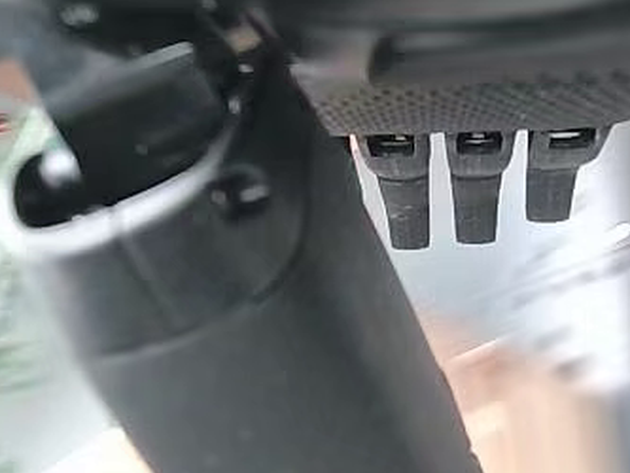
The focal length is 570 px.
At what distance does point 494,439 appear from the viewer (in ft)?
0.775

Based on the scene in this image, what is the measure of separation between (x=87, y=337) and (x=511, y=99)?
0.058 meters

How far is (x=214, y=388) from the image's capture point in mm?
66

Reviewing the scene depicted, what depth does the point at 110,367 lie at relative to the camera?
0.066m

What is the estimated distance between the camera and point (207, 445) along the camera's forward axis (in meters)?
0.069

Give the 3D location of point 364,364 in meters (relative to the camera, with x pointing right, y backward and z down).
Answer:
(0.006, -0.070, 0.016)

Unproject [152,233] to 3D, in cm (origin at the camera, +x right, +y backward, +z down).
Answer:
(-1.6, -5.9, 0.0)

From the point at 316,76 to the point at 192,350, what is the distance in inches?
1.30

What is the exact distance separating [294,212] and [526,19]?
30 mm

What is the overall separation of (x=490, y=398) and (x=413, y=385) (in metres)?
0.192

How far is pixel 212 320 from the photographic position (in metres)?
0.063

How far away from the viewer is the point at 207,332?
2.49 inches

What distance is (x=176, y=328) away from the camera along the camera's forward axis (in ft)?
0.207

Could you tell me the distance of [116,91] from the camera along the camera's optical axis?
59 millimetres

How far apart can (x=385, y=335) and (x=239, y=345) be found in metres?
0.019

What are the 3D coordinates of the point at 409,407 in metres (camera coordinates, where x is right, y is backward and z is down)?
(0.013, -0.075, 0.023)

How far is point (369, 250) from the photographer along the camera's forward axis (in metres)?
0.073
